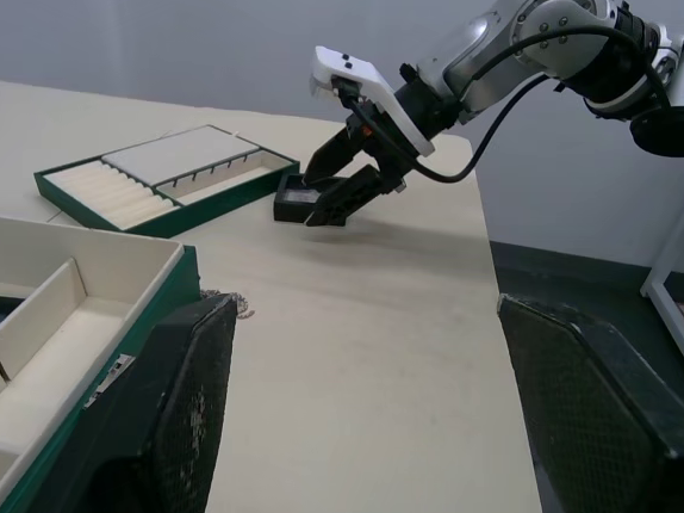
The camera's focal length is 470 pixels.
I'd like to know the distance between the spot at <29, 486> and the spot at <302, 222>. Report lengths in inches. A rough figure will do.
Approximately 12 in.

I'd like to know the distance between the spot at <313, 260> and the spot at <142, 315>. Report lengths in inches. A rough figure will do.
Approximately 7 in.

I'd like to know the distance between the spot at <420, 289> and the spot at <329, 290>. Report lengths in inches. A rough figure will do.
Approximately 3 in.

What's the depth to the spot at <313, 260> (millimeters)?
Approximately 385 mm.

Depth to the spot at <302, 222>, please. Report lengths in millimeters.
Approximately 432 mm.

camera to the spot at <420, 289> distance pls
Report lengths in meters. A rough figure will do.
Approximately 0.37 m.

